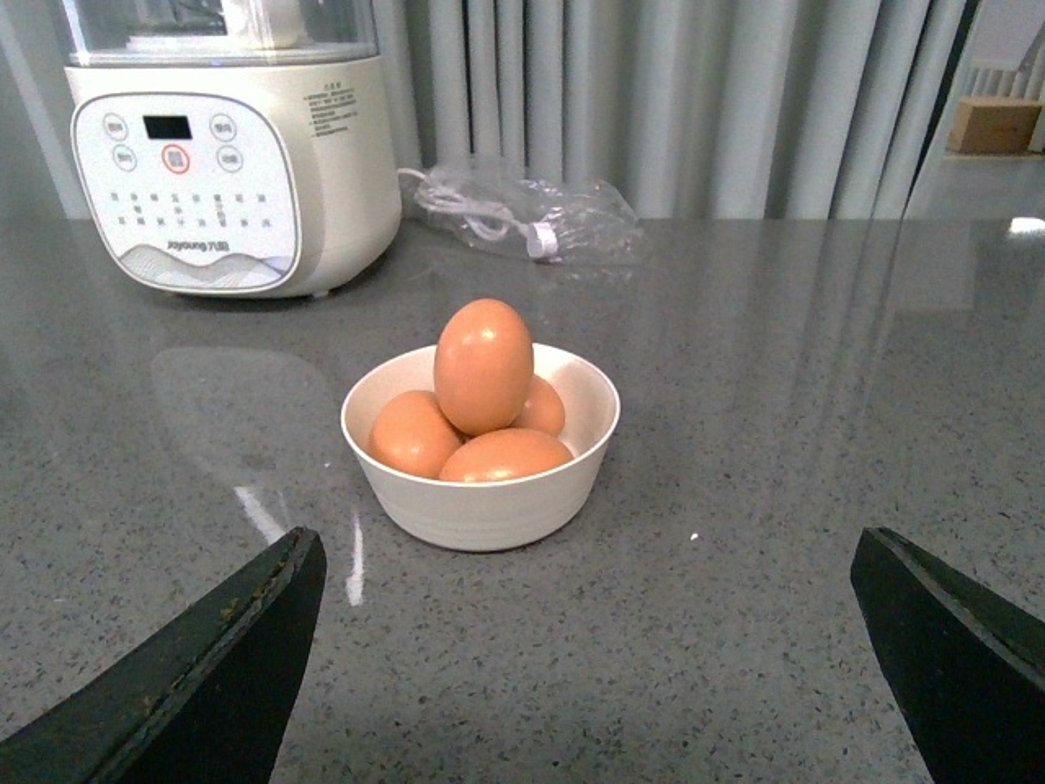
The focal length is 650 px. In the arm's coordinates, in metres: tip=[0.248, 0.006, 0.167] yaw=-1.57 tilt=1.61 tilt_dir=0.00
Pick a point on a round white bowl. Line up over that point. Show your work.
Round white bowl: pixel (475, 508)
Where the gripper would land: below the picture
Error right in the picture ≈ -0.028 m
Error up in the picture ≈ 0.113 m
Picture right, in the arm's axes = (cos(yaw), sin(yaw)) = (cos(-1.57), sin(-1.57)) = (0.001, -1.000)
Picture up, in the arm's axes = (-sin(yaw), cos(yaw)) = (1.000, 0.001)
Move = error right × picture right + error up × picture up = -0.028 × (0.001, -1.000) + 0.113 × (1.000, 0.001) = (0.113, 0.028) m
Goal = tip + move = (0.248, 0.006) + (0.113, 0.028) = (0.361, 0.034) m
Distance to move = √(0.113² + 0.028²) = 0.116 m
Lined up to begin with (within 0.02 m)? 0.116 ≥ 0.02, so no
